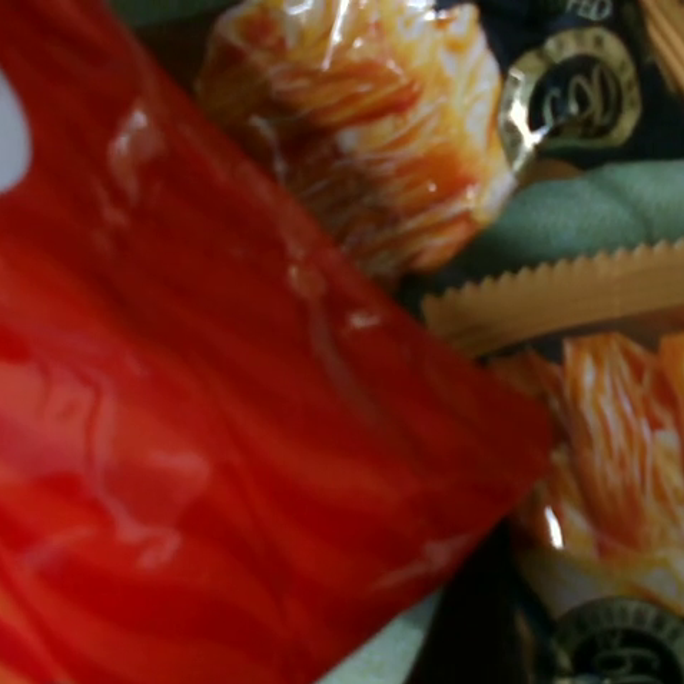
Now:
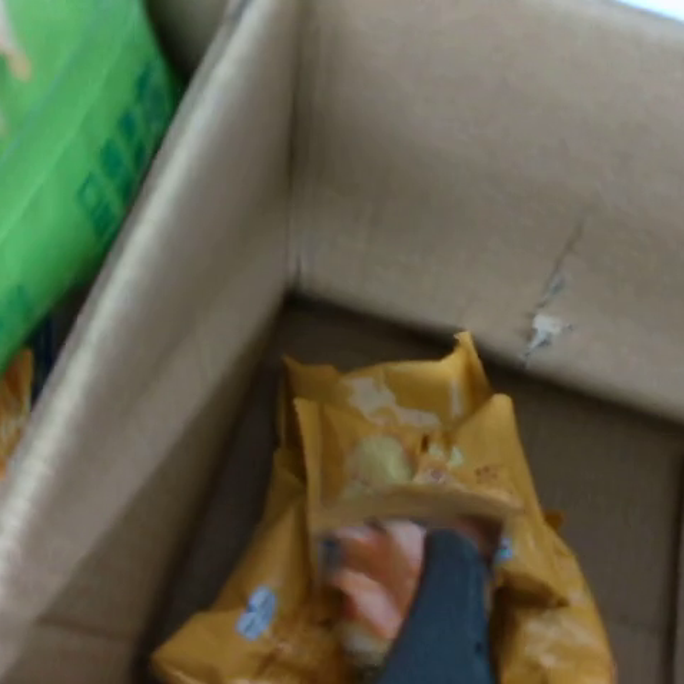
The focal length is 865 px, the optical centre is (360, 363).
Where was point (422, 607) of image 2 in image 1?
on the gripper
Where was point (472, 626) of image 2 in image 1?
on the gripper
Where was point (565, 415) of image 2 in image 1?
out of view
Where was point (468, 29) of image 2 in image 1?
out of view
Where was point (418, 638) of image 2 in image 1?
on the gripper
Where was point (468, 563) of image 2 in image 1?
on the gripper
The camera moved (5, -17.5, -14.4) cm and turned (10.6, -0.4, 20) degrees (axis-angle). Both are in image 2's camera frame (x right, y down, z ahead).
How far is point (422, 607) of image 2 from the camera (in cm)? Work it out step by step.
Same point in image 1: it moves with the camera, so can't triangulate
Depth: about 9.2 cm
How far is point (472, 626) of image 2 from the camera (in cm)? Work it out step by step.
Same point in image 1: it moves with the camera, so can't triangulate
Depth: about 8.8 cm
